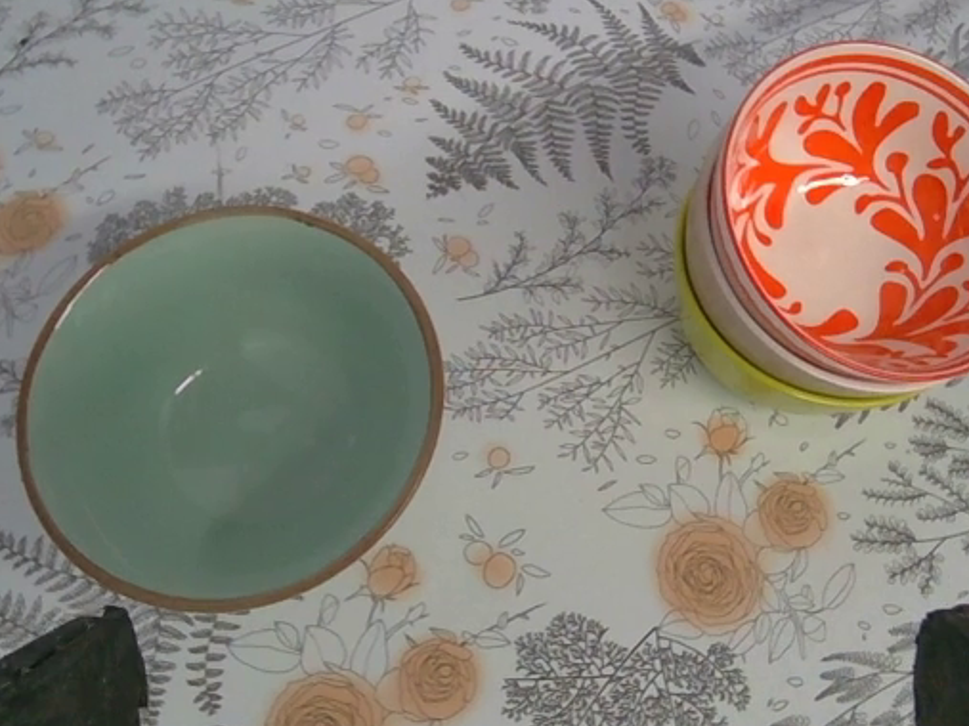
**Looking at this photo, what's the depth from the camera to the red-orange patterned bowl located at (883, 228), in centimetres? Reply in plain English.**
From where the picture was taken, the red-orange patterned bowl located at (883, 228) is about 30.8 cm away.

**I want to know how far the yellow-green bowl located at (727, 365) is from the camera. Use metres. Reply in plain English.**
In camera coordinates, the yellow-green bowl located at (727, 365) has a depth of 0.297 m.

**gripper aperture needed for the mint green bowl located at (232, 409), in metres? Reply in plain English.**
For the mint green bowl located at (232, 409), the width is 0.120 m.

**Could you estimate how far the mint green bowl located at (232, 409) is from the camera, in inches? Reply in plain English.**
The distance between the lens and the mint green bowl located at (232, 409) is 10.7 in.

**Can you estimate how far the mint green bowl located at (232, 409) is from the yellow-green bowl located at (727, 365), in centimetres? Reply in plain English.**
The segment joining the yellow-green bowl located at (727, 365) and the mint green bowl located at (232, 409) has a length of 17.2 cm.

